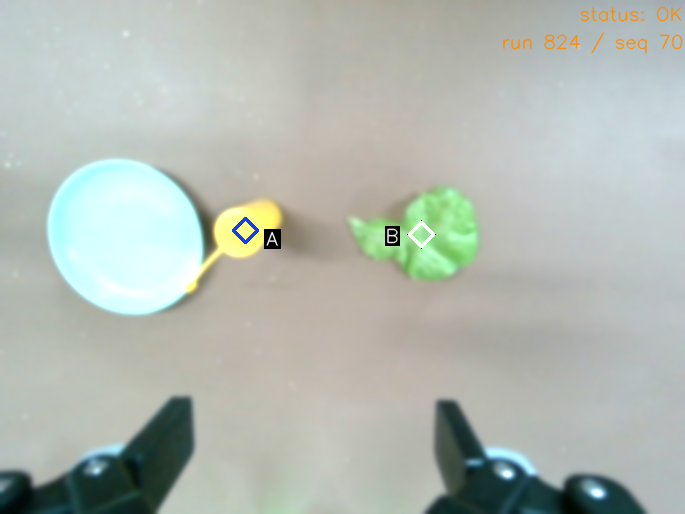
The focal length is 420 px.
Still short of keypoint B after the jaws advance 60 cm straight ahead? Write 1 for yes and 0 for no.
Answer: 0
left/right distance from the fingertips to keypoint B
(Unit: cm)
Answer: 11.2 cm to the right
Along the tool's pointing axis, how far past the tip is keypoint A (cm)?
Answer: 24.1 cm
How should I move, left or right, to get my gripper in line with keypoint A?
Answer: left
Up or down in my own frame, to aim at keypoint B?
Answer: up
